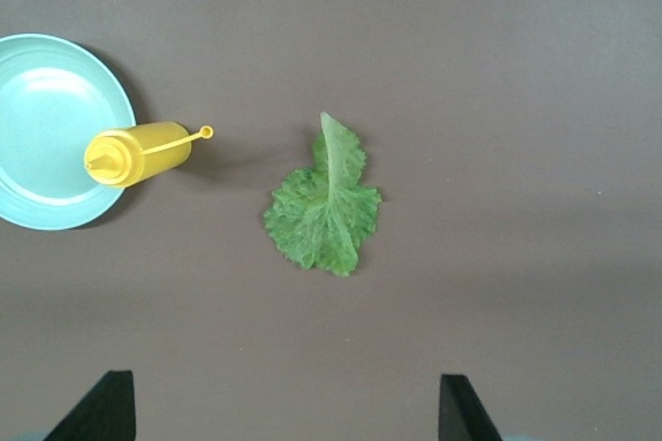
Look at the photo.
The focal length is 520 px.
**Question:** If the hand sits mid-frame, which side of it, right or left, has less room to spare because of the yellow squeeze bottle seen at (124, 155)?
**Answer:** left

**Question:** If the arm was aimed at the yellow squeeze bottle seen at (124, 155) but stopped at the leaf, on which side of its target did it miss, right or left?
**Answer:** right

